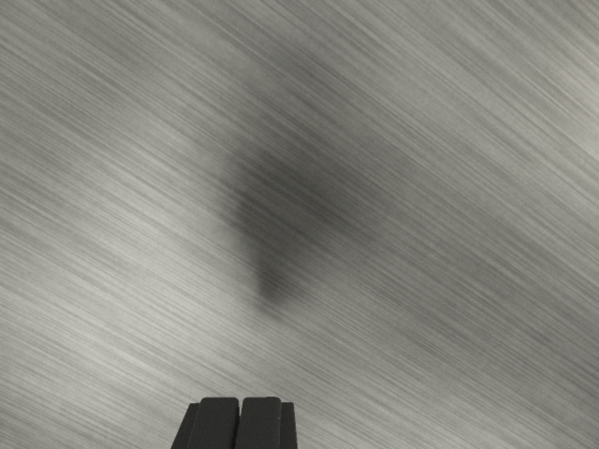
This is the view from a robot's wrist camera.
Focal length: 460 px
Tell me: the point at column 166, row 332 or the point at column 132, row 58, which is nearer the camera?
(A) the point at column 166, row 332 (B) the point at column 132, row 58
B
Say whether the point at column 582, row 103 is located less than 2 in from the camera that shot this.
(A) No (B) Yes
A
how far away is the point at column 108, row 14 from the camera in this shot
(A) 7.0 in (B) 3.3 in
B
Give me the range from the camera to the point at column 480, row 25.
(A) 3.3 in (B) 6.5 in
A
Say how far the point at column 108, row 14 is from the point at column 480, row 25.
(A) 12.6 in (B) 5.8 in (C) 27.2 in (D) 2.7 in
D
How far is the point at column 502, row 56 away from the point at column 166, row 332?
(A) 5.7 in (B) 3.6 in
B
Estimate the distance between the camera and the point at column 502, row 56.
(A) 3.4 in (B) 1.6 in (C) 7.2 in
A
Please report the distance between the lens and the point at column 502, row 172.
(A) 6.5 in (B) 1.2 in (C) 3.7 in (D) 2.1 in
C
